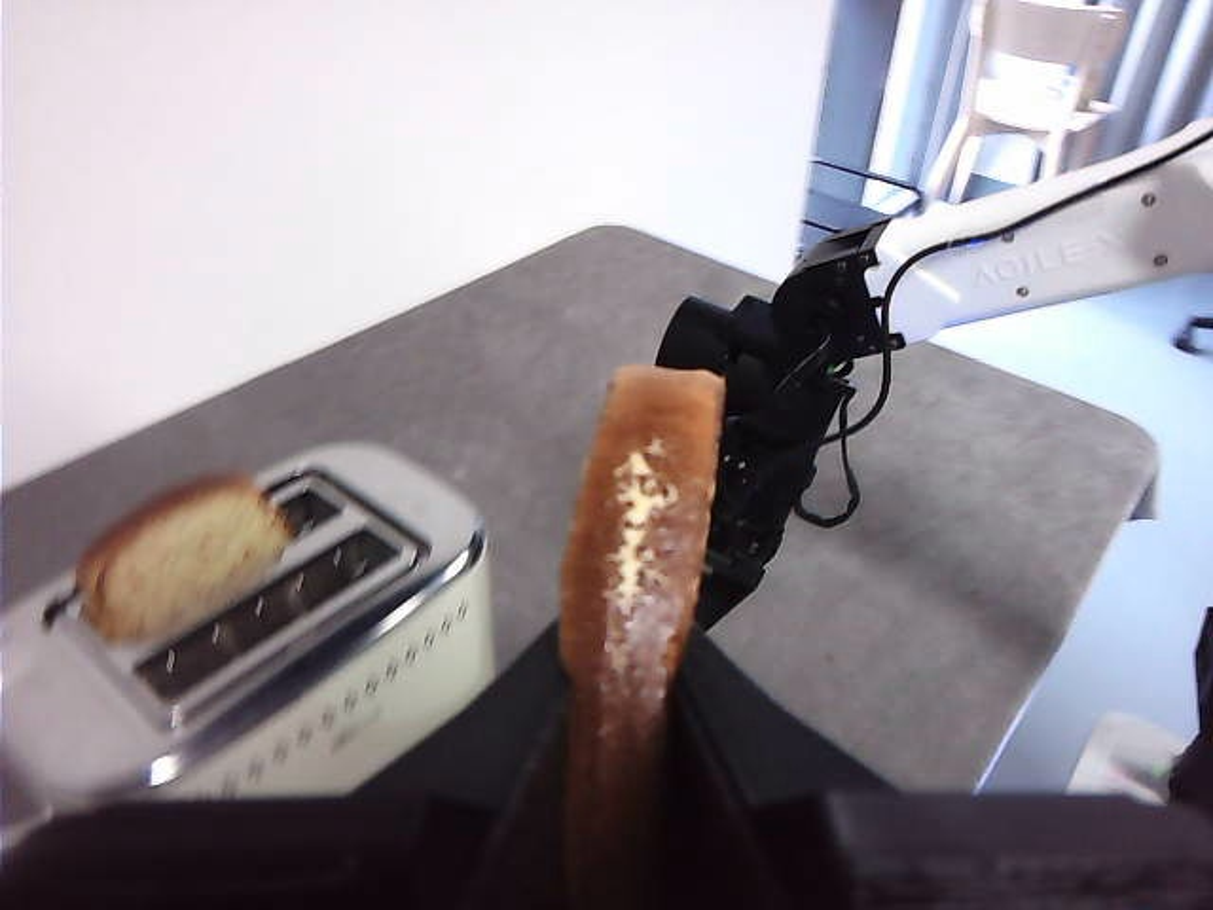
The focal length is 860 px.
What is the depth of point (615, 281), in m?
1.133
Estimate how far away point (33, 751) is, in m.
0.383
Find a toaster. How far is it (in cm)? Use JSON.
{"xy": [306, 683], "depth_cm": 41.8}
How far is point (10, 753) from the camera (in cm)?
38.7
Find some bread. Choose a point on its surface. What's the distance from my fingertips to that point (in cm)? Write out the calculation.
Where the fingertips would meet: at (627, 662), depth: about 12.3 cm
Bread: at (203, 541), depth: about 46.1 cm
Forward = object depth - fingertip depth = 46.1 - 12.3 = 33.8 cm
Right of the fingertips: about -22.3 cm
Down from the fingertips: about 1.6 cm
Total distance = sqrt(forward^2 + right^2 + down^2) = sqrt(33.8^2 + (-22.3)^2 + 1.6^2) = 40.5 cm
